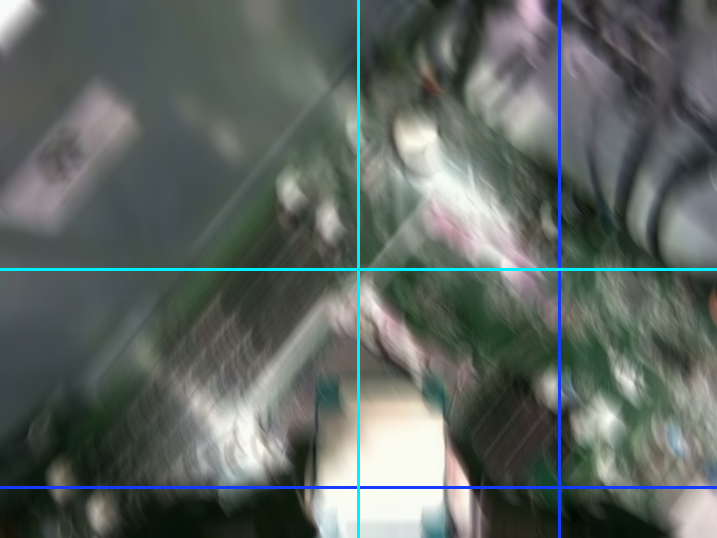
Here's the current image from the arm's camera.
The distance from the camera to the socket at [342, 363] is 192 millimeters.
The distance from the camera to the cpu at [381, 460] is 149 millimeters.
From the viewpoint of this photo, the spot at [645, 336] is 201 millimeters away.
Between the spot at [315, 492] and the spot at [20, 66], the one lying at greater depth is the spot at [315, 492].
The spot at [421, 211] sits 200 millimeters from the camera.
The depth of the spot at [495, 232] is 201 millimeters.
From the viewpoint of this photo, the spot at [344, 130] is 200 millimeters away.
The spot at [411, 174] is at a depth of 200 millimeters.
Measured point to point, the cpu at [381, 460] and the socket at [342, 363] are 52 millimeters apart.
